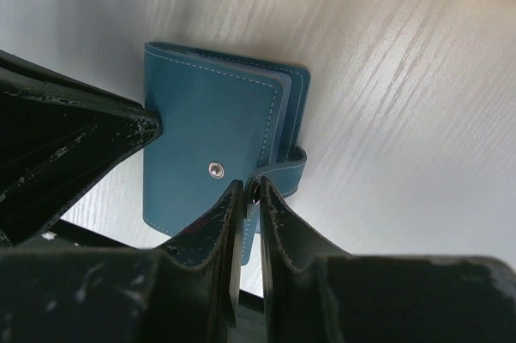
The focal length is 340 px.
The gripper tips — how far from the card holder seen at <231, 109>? 3.5 cm from the fingertips.
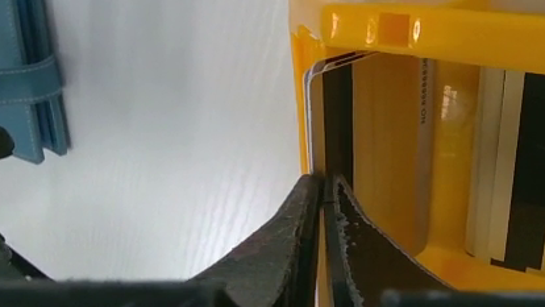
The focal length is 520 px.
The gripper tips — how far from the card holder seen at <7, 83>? 21.5 cm from the fingertips.
